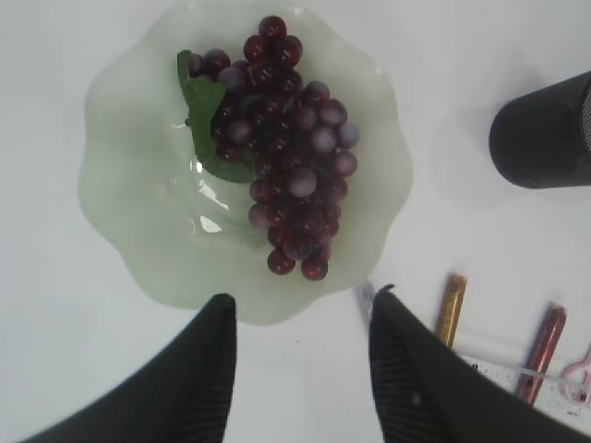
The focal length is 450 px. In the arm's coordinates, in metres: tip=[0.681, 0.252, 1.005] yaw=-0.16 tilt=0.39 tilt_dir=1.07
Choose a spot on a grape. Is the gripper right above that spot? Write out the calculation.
Grape: pixel (302, 179)
Going straight down, the gripper lands at: (258, 249)
Error right in the picture ≈ 0.021 m
Error up in the picture ≈ 0.049 m
Picture right, in the arm's axes = (cos(yaw), sin(yaw)) = (cos(-0.16), sin(-0.16)) = (0.987, -0.159)
Picture up, in the arm's axes = (-sin(yaw), cos(yaw)) = (0.159, 0.987)
Move = error right × picture right + error up × picture up = 0.021 × (0.987, -0.159) + 0.049 × (0.159, 0.987) = (0.029, 0.045) m
Goal = tip + move = (0.681, 0.252) + (0.029, 0.045) = (0.710, 0.297) m
Distance to move = √(0.029² + 0.045²) = 0.054 m
Lined up (within 0.02 m)? 0.054 ≥ 0.02, so no
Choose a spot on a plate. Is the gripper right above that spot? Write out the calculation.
Plate: pixel (175, 221)
Going straight down, the gripper lands at: (258, 249)
Error right in the picture ≈ -0.061 m
Error up in the picture ≈ 0.022 m
Picture right, in the arm's axes = (cos(yaw), sin(yaw)) = (cos(-0.16), sin(-0.16)) = (0.987, -0.159)
Picture up, in the arm's axes = (-sin(yaw), cos(yaw)) = (0.159, 0.987)
Move = error right × picture right + error up × picture up = -0.061 × (0.987, -0.159) + 0.022 × (0.159, 0.987) = (-0.057, 0.031) m
Goal = tip + move = (0.681, 0.252) + (-0.057, 0.031) = (0.624, 0.283) m
Distance to move = √((-0.057)² + 0.031²) = 0.065 m
Lined up (within 0.02 m)? 0.065 ≥ 0.02, so no
